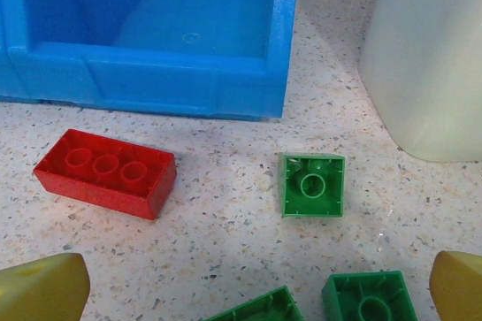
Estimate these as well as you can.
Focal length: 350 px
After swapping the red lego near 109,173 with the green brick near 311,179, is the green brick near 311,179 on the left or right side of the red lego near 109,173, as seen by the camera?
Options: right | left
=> left
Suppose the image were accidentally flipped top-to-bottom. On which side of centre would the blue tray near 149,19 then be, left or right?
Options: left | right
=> left
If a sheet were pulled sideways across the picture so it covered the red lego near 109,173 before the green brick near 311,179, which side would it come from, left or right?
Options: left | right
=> left
